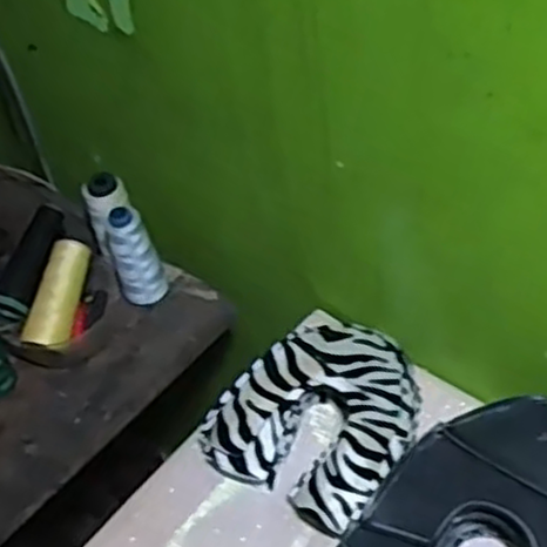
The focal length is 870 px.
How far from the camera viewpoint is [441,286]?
0.73 meters

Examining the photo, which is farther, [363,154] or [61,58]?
[61,58]

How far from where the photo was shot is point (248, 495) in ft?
2.46

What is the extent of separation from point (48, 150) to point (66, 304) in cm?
29.7

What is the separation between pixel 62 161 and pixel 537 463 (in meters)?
0.72

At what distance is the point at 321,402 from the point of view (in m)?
0.81

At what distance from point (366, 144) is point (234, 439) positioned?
269mm

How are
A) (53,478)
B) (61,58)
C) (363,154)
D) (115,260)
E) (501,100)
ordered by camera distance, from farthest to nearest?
1. (61,58)
2. (115,260)
3. (53,478)
4. (363,154)
5. (501,100)

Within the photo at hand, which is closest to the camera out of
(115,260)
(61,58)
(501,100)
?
(501,100)

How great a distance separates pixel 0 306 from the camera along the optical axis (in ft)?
2.87

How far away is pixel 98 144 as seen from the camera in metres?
1.06

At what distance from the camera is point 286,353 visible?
765mm

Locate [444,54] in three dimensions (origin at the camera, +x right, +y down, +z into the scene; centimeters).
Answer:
(11.2, -14.3, 57.1)

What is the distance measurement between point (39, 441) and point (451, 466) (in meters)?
0.39

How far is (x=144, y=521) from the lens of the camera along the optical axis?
74.3 centimetres

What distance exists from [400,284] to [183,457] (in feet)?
0.82

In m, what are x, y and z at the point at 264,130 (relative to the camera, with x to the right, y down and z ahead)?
(-0.007, -0.127, 0.792)

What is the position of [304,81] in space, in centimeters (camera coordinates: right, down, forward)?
(2.6, -15.2, 70.1)

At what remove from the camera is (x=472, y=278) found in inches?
27.57

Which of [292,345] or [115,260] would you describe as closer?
[292,345]

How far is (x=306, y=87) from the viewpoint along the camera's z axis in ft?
2.30

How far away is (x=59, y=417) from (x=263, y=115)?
36.0cm

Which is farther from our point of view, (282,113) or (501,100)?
(282,113)
